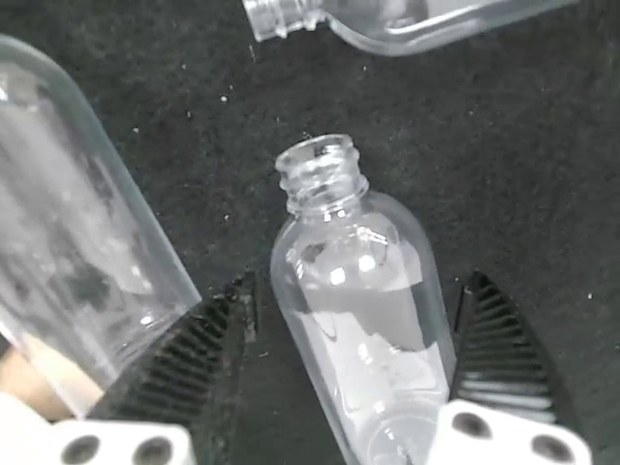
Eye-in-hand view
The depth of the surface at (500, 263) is 14.8 cm.
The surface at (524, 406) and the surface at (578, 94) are 9.7 cm apart.
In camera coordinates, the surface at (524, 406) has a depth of 8.0 cm.
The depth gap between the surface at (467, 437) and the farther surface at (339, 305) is 5.1 cm.
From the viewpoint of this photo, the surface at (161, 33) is 11.2 cm away.
